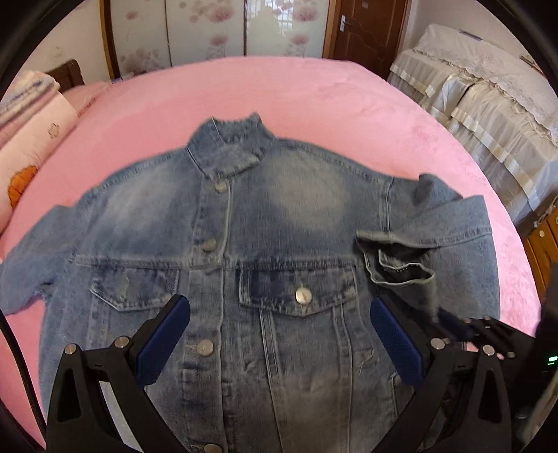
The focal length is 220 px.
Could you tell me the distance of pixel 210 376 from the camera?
0.516ft

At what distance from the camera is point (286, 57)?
0.963 metres

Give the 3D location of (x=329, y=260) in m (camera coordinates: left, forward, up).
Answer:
(-0.058, 0.231, -0.028)

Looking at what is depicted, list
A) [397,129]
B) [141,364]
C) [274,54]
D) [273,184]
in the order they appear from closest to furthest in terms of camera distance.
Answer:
[141,364] → [273,184] → [397,129] → [274,54]

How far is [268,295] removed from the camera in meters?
0.207

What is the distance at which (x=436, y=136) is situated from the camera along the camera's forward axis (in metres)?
0.461

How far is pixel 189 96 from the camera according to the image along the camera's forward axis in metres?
0.537

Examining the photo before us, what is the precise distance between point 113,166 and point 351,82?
0.892m

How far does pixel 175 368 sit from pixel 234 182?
0.244 metres

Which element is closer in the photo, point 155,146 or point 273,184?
point 273,184

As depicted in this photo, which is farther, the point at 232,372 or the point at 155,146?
the point at 155,146

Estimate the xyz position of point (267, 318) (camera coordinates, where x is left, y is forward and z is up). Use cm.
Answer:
(0.9, 19.3, -7.9)

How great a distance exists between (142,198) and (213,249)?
0.157 metres

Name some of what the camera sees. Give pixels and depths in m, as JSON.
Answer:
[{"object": "pink blanket", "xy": [314, 98], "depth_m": 0.520}, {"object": "cuff", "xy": [401, 268], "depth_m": 0.210}, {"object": "blue denim jacket", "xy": [279, 216], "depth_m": 0.263}]

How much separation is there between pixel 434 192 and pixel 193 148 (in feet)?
1.282

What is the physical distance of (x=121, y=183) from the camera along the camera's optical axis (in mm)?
294

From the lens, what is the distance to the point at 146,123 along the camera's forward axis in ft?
1.429

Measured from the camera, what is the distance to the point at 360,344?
6.85 inches
